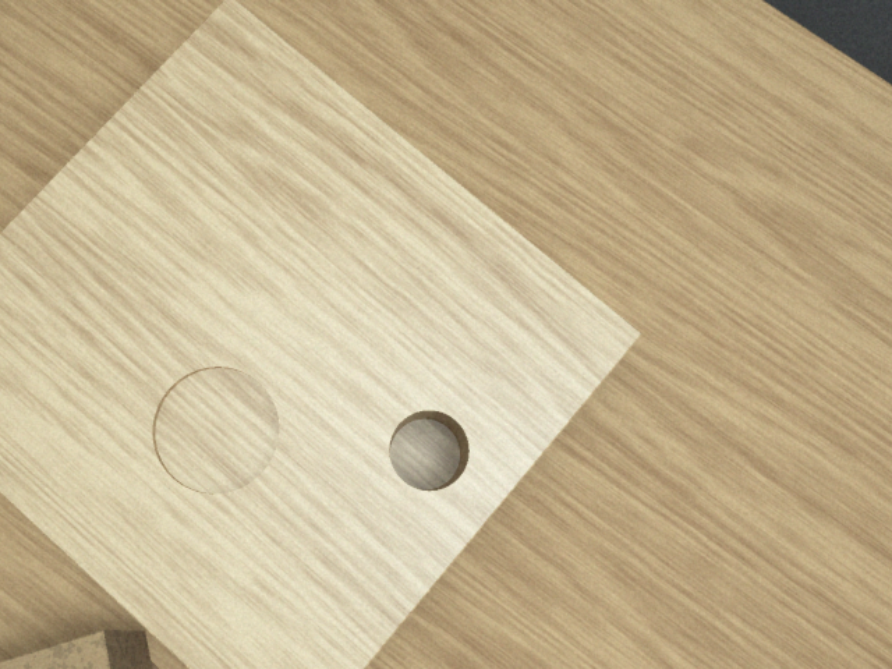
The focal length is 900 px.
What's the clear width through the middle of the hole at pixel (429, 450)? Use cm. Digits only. 3
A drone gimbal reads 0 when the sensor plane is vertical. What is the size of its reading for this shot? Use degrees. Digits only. 80
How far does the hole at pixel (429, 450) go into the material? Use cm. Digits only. 4
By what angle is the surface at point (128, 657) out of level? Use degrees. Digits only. 90
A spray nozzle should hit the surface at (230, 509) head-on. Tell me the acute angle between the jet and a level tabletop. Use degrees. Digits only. 90
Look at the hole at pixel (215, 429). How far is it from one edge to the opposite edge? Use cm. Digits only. 4
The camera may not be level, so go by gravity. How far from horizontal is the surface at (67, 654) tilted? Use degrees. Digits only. 10
